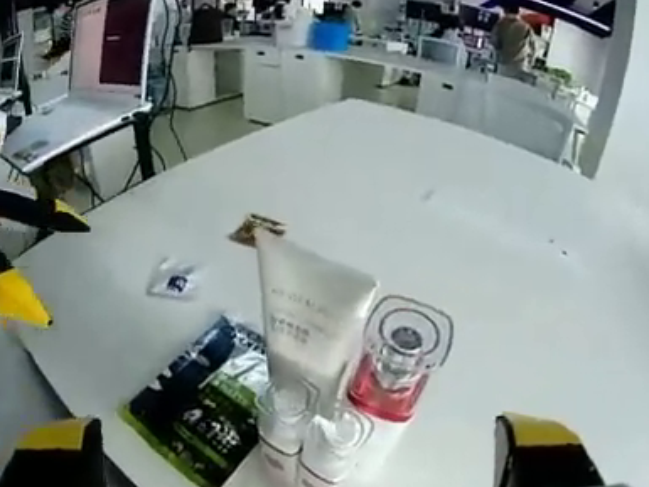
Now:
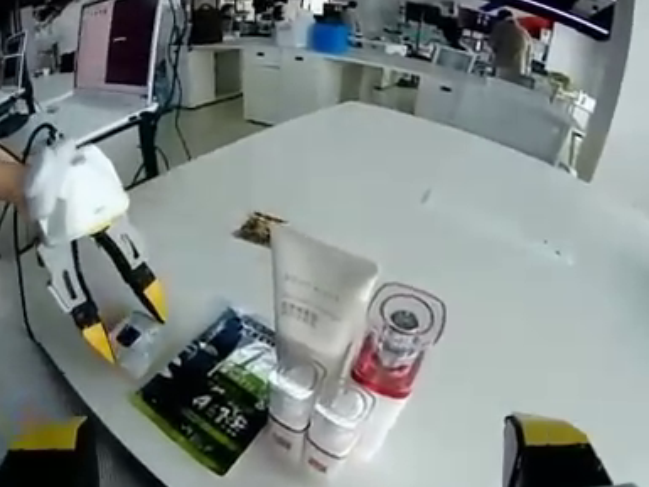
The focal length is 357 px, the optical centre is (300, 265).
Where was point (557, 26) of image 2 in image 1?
[558, 22]
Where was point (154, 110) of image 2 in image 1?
[148, 110]
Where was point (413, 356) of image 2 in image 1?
[416, 378]
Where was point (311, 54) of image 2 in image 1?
[311, 53]
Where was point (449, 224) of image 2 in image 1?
[452, 226]
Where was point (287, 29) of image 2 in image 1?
[287, 28]
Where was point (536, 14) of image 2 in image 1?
[537, 11]
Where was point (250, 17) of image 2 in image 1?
[250, 17]
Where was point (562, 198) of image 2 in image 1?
[566, 196]
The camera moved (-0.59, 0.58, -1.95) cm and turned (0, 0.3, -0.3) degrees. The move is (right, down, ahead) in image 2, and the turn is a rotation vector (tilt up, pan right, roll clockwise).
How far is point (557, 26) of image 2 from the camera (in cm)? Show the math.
Match in image 1: (558, 22)
Lens distortion: too large to triangulate
Depth by eye ≈ 302.9 cm
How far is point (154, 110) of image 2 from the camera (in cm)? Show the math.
Match in image 1: (148, 110)
Lens distortion: too large to triangulate
Depth by eye ≈ 56.0 cm
